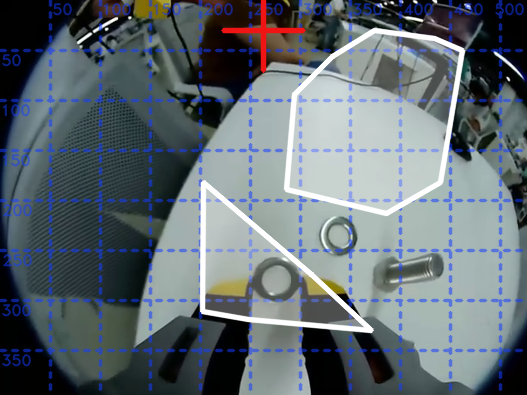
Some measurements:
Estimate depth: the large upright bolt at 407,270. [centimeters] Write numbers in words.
nine centimetres

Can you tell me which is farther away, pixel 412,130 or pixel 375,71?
pixel 375,71

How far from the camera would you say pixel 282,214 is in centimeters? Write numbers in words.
sixteen centimetres

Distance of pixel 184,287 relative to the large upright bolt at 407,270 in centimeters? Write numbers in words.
eighteen centimetres

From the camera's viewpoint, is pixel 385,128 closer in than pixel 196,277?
no

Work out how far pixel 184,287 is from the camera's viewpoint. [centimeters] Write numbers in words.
thirteen centimetres

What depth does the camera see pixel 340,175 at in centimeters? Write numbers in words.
seventeen centimetres

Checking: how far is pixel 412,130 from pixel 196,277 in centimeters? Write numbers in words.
thirty-nine centimetres

